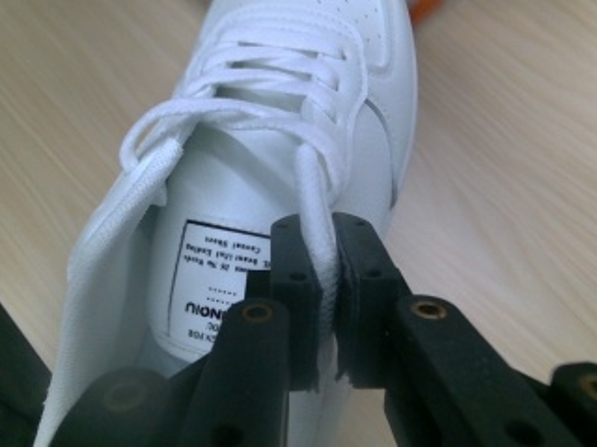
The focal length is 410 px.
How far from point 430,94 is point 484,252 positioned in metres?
0.11

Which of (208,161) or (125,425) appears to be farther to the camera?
(208,161)

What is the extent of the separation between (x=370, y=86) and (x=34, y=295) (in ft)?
0.80

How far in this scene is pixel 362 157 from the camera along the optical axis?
0.15 m

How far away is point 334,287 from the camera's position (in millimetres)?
90

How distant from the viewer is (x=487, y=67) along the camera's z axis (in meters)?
0.27

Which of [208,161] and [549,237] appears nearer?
[208,161]

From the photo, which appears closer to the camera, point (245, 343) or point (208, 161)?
point (245, 343)

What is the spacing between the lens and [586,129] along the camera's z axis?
0.862 feet

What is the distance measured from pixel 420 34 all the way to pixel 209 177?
0.726 feet

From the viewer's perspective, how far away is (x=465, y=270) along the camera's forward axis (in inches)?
9.66

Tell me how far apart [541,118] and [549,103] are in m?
0.01

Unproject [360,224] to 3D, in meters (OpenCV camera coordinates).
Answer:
(0.016, 0.000, 0.107)

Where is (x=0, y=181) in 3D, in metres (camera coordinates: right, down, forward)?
(-0.206, -0.029, 0.270)

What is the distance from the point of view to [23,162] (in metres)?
0.27

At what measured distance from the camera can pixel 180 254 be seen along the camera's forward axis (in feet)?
0.41

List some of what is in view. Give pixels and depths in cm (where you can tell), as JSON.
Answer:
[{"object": "sneaker", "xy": [260, 120], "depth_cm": 12.0}, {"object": "white lace", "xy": [310, 200]}]

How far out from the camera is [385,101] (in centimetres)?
15.6
